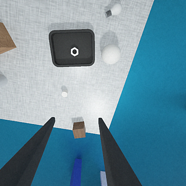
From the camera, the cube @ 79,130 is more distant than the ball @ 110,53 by 13 cm.
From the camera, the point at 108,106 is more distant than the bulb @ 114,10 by 16 cm.
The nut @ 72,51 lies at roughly 38 cm from the camera.
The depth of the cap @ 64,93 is 43 cm.
